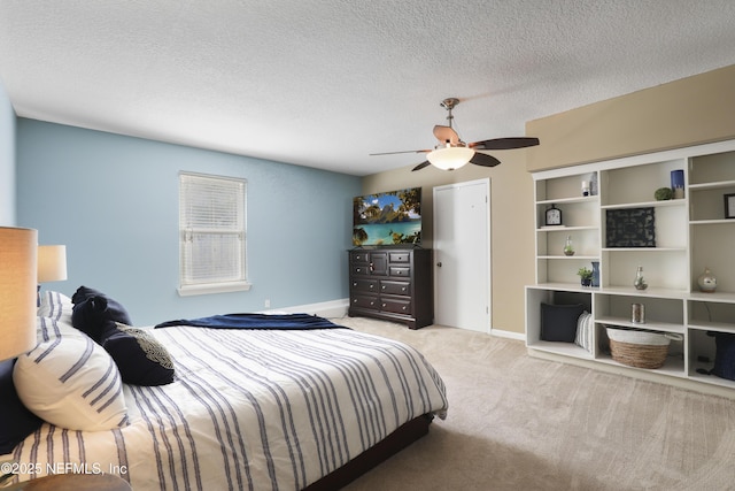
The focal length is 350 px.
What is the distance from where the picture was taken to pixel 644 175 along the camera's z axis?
3.41m

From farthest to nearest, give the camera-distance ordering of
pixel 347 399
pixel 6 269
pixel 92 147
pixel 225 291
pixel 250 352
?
pixel 225 291
pixel 92 147
pixel 250 352
pixel 347 399
pixel 6 269

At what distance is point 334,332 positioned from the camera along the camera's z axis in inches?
99.2

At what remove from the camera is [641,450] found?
2.04 m

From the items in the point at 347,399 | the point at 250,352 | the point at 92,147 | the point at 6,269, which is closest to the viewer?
the point at 6,269

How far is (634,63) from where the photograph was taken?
2.56 m

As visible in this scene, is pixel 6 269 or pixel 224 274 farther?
pixel 224 274

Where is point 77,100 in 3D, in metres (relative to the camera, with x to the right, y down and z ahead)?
(-2.49, -1.24, 3.04)

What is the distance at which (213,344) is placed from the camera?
2281mm

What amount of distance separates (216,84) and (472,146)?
6.94 feet

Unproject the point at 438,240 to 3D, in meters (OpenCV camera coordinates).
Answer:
(1.07, -0.07, 5.36)

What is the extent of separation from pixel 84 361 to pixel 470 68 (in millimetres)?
2792

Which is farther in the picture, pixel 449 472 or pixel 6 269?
pixel 449 472

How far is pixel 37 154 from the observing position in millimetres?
3455

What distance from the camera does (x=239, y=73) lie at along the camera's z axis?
8.63 feet

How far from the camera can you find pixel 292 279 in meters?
5.44

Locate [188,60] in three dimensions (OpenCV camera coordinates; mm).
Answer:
(-1233, -1276, 2441)

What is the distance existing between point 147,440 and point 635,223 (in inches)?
162

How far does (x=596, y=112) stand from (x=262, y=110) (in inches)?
123

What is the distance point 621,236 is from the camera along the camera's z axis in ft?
11.5

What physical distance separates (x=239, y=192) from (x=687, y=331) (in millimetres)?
5034

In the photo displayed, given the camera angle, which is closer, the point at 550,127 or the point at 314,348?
the point at 314,348

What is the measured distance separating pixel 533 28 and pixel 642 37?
28.9 inches
